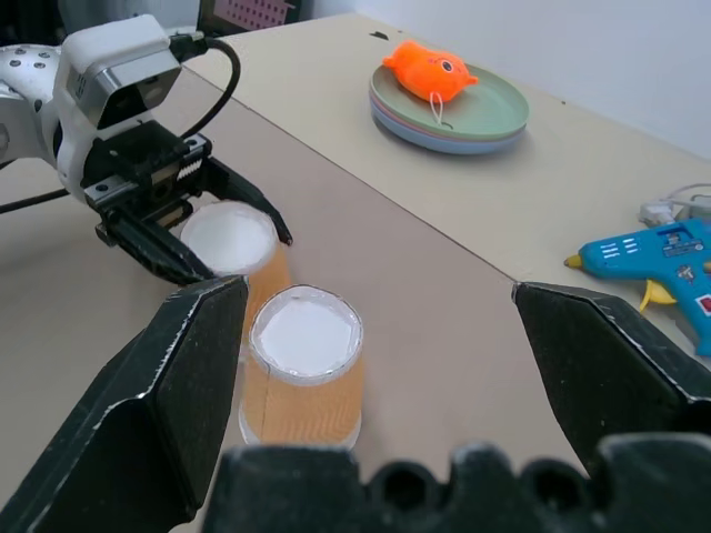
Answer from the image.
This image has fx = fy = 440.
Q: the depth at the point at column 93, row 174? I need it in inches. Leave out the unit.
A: 10
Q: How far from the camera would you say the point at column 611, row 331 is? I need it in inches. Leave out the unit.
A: 3
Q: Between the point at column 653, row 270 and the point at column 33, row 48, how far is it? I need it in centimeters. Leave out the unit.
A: 46
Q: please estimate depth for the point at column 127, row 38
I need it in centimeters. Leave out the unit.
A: 20
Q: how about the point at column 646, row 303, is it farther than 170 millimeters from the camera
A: yes
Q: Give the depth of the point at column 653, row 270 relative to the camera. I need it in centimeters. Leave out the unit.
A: 35
